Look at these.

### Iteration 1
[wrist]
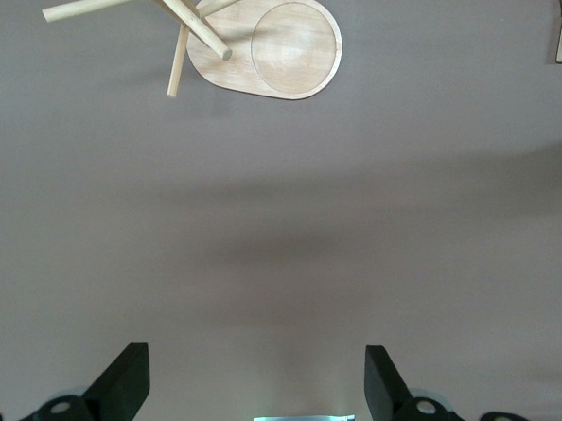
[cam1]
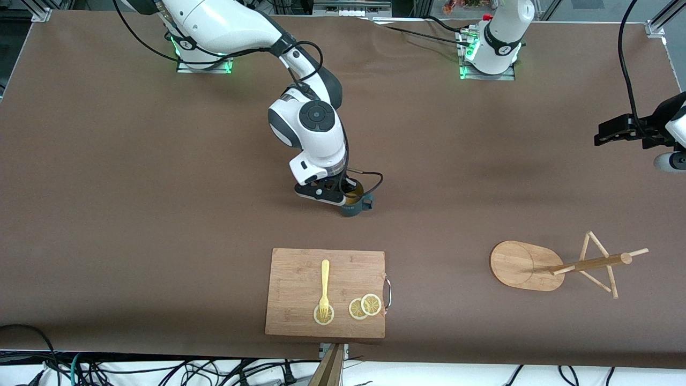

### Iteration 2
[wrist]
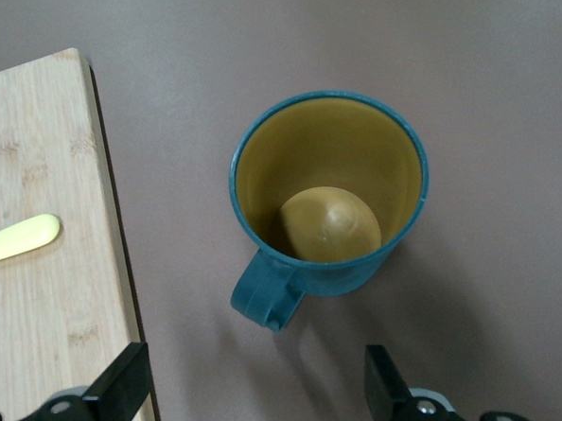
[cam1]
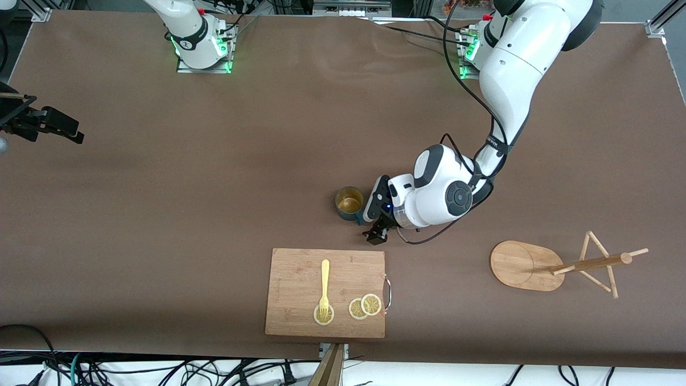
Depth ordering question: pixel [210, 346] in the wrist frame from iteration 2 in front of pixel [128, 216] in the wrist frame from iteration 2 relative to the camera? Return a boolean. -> True
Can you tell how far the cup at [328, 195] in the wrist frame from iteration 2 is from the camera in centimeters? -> 25.2 cm
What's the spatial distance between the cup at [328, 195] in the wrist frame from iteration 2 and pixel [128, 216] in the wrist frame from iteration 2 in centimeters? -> 14.4 cm
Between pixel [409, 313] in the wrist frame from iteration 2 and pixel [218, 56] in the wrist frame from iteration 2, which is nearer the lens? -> Pixel [409, 313] in the wrist frame from iteration 2
